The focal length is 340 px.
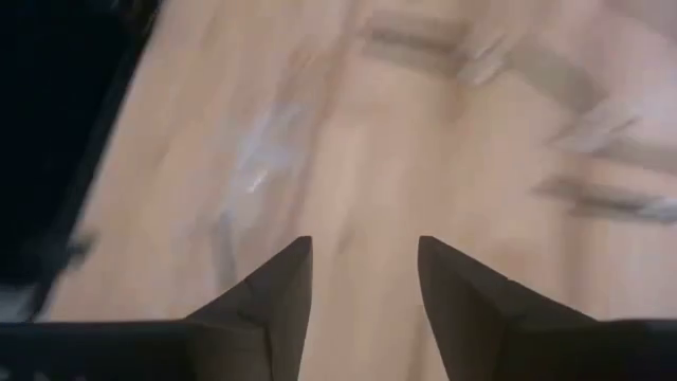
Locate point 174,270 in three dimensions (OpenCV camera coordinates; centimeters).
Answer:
(-14.8, 7.1, 31.3)

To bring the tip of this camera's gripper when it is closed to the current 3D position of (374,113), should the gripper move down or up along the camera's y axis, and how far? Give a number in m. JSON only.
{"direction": "up", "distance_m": 0.099}

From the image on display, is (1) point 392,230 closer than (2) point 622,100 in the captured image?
Yes

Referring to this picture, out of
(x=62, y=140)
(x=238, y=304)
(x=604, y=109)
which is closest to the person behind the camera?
(x=238, y=304)

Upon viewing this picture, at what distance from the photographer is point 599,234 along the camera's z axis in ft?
1.08

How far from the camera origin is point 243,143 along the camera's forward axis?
34.0 cm

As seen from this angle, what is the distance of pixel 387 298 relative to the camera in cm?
31.3

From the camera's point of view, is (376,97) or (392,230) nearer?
(392,230)

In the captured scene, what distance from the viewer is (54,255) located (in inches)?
12.14

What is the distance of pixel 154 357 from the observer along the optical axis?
35 millimetres

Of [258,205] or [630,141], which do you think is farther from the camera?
[630,141]

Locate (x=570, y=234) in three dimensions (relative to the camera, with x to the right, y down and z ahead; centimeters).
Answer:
(22.8, 4.0, 33.0)

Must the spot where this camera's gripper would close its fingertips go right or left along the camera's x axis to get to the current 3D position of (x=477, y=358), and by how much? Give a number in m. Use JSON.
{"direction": "right", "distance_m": 0.019}

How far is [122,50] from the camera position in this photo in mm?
355

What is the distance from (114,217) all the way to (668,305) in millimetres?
525

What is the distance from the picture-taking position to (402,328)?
0.31 metres

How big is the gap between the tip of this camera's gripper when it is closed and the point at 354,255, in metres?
0.21

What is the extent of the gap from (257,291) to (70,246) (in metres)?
0.34

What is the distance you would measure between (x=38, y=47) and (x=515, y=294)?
1.582ft

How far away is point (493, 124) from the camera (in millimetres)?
352

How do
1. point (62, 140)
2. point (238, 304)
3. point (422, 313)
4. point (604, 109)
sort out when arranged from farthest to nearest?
point (604, 109) > point (62, 140) > point (422, 313) > point (238, 304)

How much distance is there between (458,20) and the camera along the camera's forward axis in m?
0.38

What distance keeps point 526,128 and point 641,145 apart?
12.1cm

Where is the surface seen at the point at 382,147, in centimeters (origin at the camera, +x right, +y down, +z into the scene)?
(4.7, -4.5, 34.3)

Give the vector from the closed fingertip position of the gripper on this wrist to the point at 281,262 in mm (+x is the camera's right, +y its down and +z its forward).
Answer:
(-23, -2, -27)

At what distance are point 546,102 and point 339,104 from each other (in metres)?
0.22

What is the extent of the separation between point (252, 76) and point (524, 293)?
34.2 centimetres
